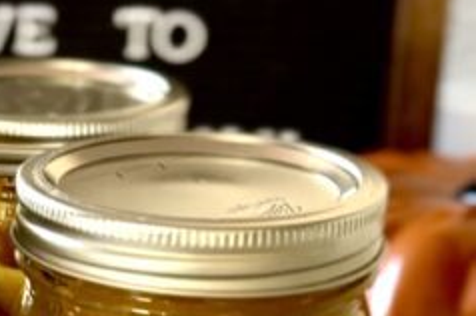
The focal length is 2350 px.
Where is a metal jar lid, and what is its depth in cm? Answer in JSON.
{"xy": [203, 215], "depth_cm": 59.4}
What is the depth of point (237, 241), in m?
0.564
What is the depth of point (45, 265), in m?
0.590
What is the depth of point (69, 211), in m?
0.578
